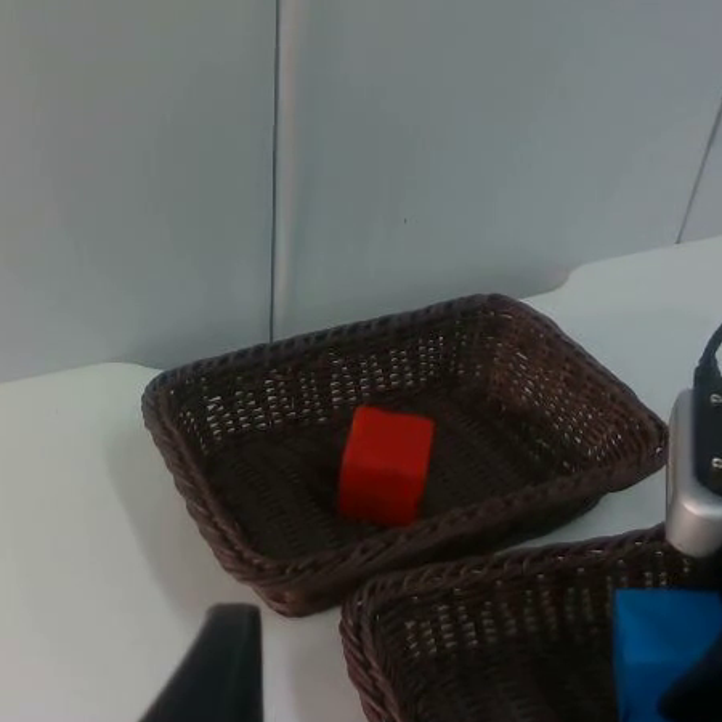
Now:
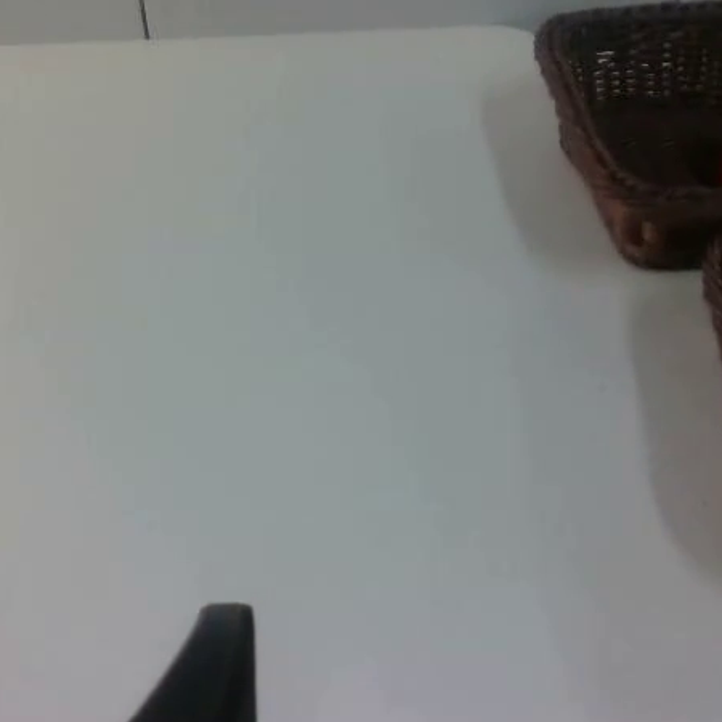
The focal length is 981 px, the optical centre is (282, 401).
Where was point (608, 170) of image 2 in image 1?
[235, 551]
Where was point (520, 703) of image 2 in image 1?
out of view
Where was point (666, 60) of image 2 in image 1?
[270, 394]
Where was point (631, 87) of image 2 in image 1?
[244, 423]
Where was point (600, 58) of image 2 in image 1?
[210, 405]
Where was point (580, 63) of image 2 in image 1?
[191, 413]
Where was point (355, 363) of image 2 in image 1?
out of view
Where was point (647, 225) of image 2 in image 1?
[284, 593]
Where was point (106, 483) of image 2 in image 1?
out of view
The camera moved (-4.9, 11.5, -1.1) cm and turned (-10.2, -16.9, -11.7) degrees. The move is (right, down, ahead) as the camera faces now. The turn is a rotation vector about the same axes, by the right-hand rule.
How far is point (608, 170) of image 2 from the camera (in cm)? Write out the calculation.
Match in image 1: (235, 551)
Lens distortion: small
Without the rotation = (235, 551) rotated by (10.2, 16.9, 11.7) degrees = (515, 394)
Parallax in y = 394 - 170 = 224 px
Pixels from centre = 394 - 401 = -7 px
Depth = (focal length × move down - pixels from centre × move ahead) / parallax = (981 × 11.5 - (-7) × (-1.1)) / 224 = (11281.5 - 7.7) / 224 = 11273.8 / 224 = 50.3 cm
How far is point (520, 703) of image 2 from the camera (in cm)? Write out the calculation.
Match in image 1: out of view, so can't triangulate
Depth by eye ≈ 40.3 cm
